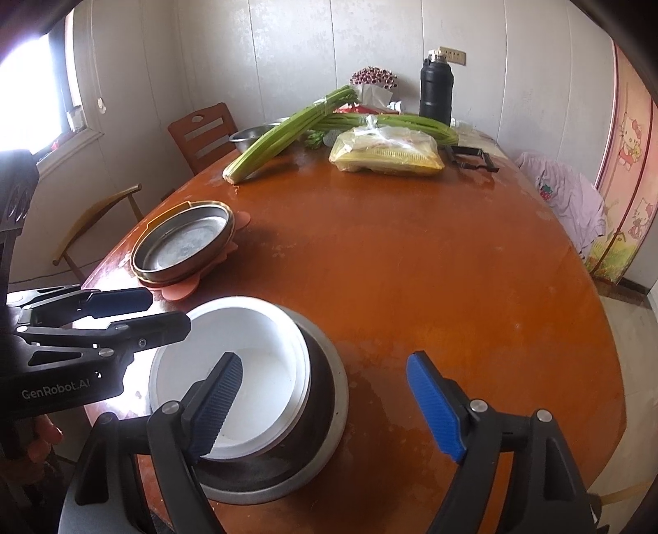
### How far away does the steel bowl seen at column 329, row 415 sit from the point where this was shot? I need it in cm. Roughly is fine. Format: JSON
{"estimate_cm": 13}

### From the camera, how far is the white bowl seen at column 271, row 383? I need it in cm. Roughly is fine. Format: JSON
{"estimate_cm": 17}

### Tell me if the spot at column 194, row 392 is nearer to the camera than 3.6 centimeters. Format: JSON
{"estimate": false}

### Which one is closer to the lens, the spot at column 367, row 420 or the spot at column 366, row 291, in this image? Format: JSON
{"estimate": "spot at column 367, row 420"}

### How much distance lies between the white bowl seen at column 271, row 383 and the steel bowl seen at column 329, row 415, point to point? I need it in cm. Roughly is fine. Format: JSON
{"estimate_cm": 6}

